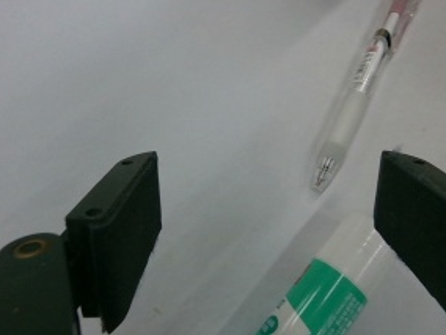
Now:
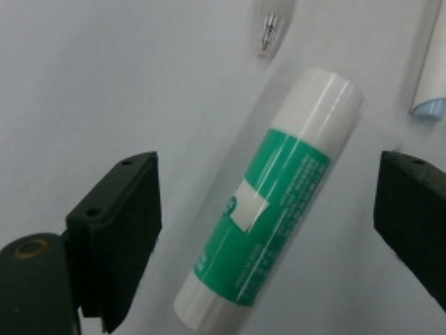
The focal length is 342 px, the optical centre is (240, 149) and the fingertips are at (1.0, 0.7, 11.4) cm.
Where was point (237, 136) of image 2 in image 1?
[280, 255]
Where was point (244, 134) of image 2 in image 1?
[286, 254]
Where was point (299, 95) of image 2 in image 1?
[347, 234]
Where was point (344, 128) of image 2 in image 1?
[383, 272]
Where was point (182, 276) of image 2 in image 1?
out of view
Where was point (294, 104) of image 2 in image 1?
[340, 241]
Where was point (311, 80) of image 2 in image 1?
[358, 224]
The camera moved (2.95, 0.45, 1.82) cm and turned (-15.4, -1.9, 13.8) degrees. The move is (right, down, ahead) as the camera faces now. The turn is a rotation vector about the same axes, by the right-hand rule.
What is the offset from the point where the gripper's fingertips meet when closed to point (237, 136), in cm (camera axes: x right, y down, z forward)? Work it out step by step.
Same point in image 1: (280, 255)
Lens distortion: small
Corrected for the turn = (280, 255) rotated by (15.4, 1.9, -13.8) degrees = (302, 148)
Parallax in x = 302 − 237 = 65 px
Pixels from centre = 302 − 240 = 62 px
Depth = (focal length × move right − pixels from centre × move ahead) / parallax = (342 × 2.95 − 62 × 1.82) / 65 = (1008.9 − 112.84) / 65 = 896.06 / 65 = 13.8 cm
Right of the camera = (x − centre x) × depth / focal length = (237 − 240) × 13.8 / 342 = -0.1 cm
Down from the camera = (y − centre y) × depth / focal length = (136 − 149) × 13.8 / 342 = -0.5 cm
From the fingertips = (right, down, depth) − fingertips = (-0.1, -0.5, 13.8) − (1.0, 0.7, 11.4) = (-1.1, -1.2, 2.4) cm
Is that point where the fingertips would close? no
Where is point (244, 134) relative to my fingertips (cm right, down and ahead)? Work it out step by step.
Same point in image 1: (286, 254)
Lens distortion: small
Corrected for the turn = (286, 254) rotated by (15.4, 1.9, -13.8) degrees = (308, 145)
Parallax in x = 308 − 244 = 64 px
Pixels from centre = 308 − 240 = 68 px
Depth = (focal length × move right − pixels from centre × move ahead) / parallax = (342 × 2.95 − 68 × 1.82) / 64 = (1008.9 − 123.76) / 64 = 885.14 / 64 = 13.8 cm
Right of the camera = (x − centre x) × depth / focal length = (244 − 240) × 13.8 / 342 = 0.2 cm
Down from the camera = (y − centre y) × depth / focal length = (134 − 149) × 13.8 / 342 = -0.6 cm
From the fingertips = (right, down, depth) − fingertips = (0.2, -0.6, 13.8) − (1.0, 0.7, 11.4) = (-0.8, -1.3, 2.4) cm
Is that point where the fingertips would close? no
